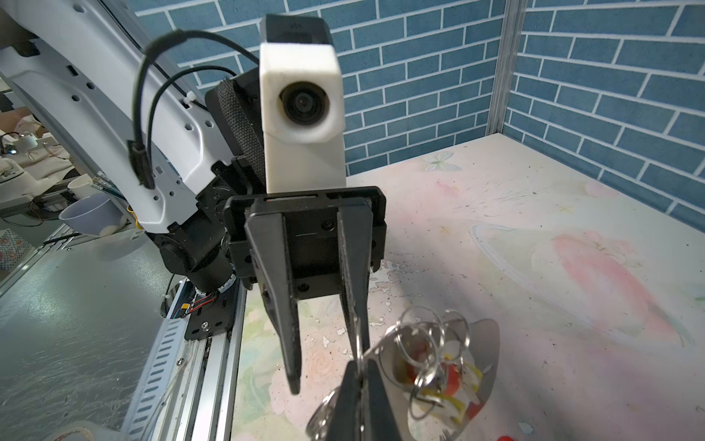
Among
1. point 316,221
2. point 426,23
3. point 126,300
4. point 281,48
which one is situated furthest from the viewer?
point 426,23

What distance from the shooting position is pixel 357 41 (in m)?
0.557

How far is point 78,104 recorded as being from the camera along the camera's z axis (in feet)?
0.767

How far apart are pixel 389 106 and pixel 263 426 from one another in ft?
2.181

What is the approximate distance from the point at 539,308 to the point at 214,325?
467 millimetres

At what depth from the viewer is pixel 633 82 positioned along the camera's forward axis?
1.422 ft

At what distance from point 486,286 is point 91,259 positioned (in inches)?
33.09

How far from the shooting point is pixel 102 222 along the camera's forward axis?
0.620 m

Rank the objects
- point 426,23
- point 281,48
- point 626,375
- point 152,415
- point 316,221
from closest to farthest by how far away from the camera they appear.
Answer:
point 281,48, point 316,221, point 626,375, point 152,415, point 426,23

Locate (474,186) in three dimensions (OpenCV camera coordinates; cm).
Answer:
(25.4, -9.0, 54.9)

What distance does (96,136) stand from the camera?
248mm

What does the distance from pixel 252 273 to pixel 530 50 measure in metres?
0.786

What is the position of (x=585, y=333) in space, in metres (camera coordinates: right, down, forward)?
(0.275, 0.117, 0.301)

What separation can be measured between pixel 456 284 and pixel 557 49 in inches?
21.80

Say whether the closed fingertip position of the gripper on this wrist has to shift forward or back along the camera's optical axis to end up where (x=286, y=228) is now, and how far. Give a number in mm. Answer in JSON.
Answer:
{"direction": "forward", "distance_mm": 39}

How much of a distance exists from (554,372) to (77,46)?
517 millimetres

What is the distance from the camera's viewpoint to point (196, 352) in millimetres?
365

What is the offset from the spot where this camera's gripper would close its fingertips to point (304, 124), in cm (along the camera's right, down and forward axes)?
(-2.1, -9.1, 0.7)

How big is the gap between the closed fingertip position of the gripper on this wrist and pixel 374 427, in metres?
0.031

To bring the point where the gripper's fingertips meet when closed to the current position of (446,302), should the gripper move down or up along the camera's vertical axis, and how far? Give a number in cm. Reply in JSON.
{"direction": "down", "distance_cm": 4.6}

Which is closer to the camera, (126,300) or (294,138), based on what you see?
(294,138)

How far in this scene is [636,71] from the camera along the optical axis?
42.5 centimetres

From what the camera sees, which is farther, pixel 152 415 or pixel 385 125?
pixel 385 125

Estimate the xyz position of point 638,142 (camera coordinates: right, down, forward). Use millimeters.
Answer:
(503, -151, 448)

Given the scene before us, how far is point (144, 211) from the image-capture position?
29.9 centimetres

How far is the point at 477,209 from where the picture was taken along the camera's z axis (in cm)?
49.4

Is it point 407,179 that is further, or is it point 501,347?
point 407,179
